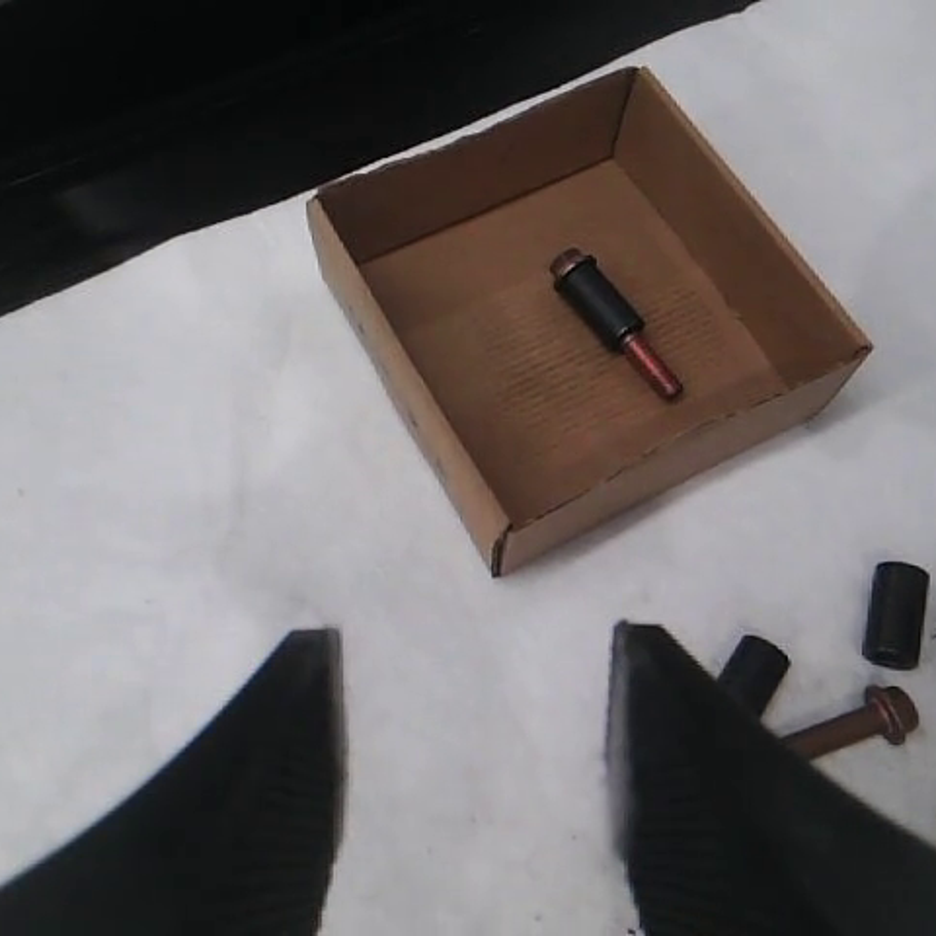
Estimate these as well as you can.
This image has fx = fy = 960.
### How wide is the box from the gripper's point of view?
15.2 centimeters

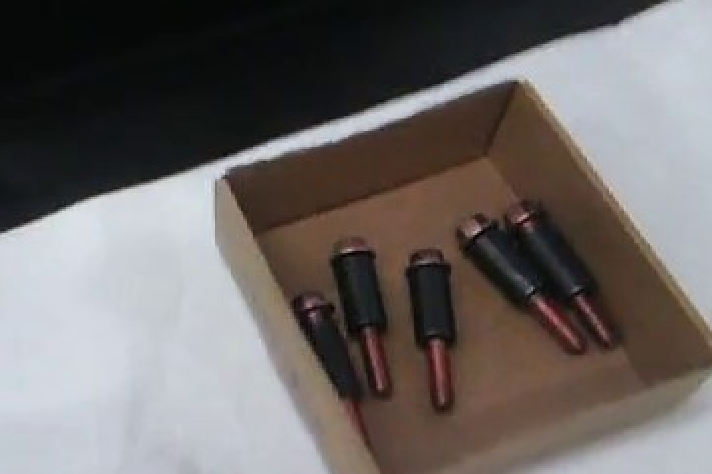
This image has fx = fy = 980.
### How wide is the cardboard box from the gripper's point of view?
15.4 centimeters

